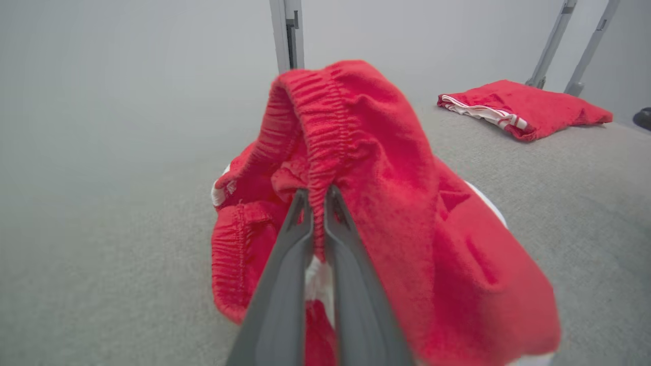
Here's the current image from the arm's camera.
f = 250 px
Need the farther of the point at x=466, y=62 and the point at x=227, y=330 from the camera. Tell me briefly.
The point at x=466, y=62, by depth.
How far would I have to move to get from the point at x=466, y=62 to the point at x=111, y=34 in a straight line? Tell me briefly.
Looks like 94.7 centimeters.
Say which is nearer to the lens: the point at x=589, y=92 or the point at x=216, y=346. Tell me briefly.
The point at x=216, y=346 is in front.
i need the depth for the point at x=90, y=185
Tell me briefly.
Looks like 53.3 centimeters.
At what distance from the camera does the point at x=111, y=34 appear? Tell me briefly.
It's roughly 41.6 centimeters from the lens.
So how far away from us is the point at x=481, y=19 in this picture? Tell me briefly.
About 75.5 centimeters.
